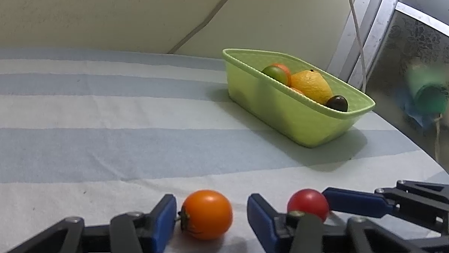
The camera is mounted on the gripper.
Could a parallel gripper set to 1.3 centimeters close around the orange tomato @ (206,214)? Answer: no
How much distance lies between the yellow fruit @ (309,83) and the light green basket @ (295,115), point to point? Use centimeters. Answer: Straight line: 6.2 centimeters.
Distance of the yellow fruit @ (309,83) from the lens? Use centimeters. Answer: About 30.6 centimeters.
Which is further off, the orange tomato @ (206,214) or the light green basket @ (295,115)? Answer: The farther one is the light green basket.
